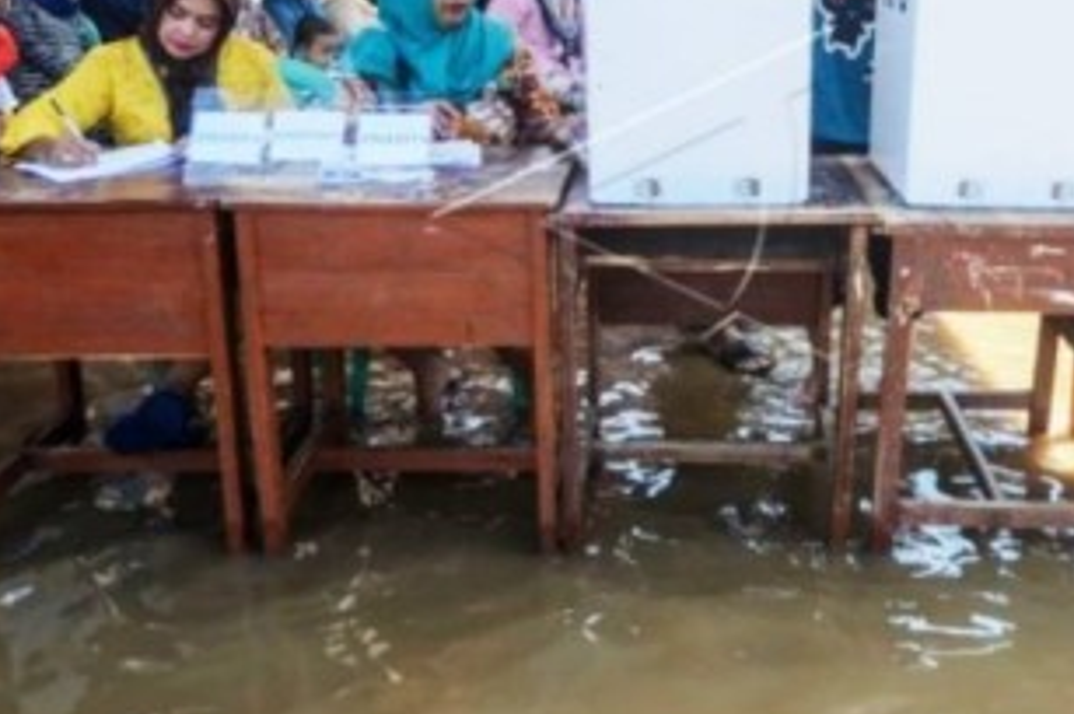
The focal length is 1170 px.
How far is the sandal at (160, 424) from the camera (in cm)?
285.9
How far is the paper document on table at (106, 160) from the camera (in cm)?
264.5
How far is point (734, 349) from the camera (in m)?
3.865
